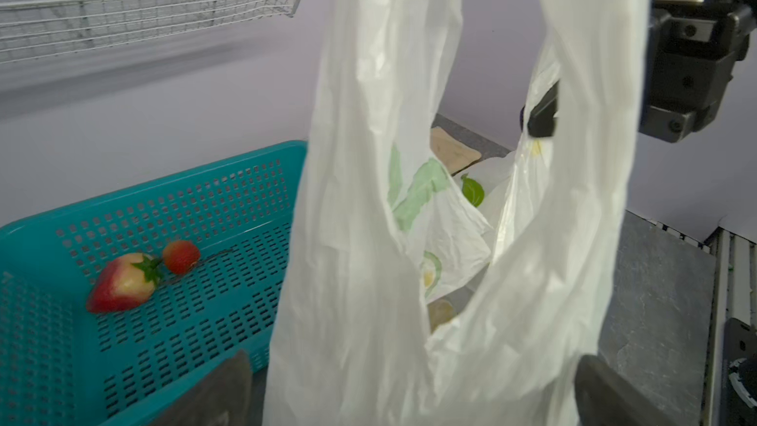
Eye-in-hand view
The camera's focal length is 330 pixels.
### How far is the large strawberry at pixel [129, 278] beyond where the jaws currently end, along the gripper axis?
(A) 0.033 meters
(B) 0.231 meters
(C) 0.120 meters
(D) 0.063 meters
B

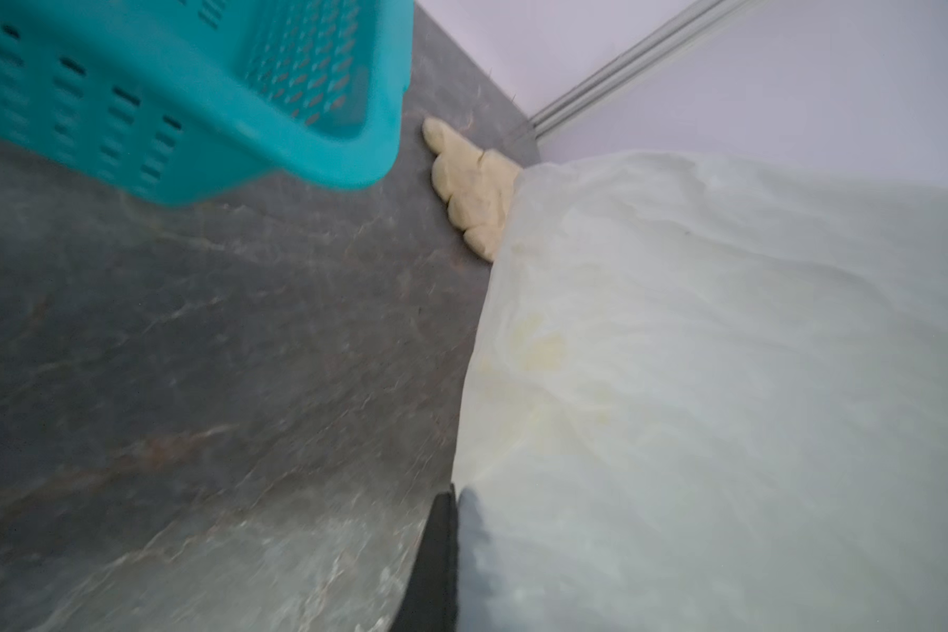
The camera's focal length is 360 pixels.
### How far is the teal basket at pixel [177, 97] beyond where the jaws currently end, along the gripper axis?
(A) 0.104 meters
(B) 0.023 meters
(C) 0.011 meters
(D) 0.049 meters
B

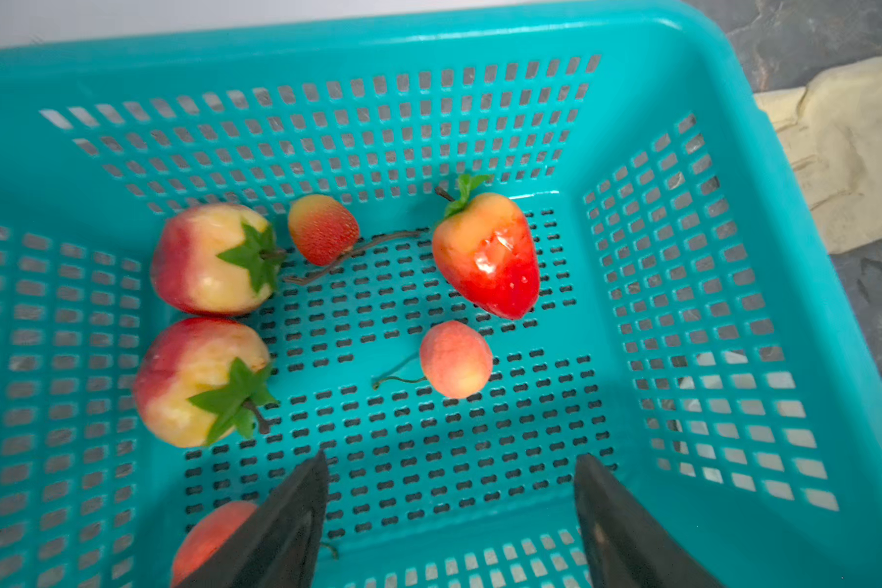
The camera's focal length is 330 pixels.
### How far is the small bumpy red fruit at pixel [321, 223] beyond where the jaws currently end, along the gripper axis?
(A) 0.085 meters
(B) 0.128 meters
B

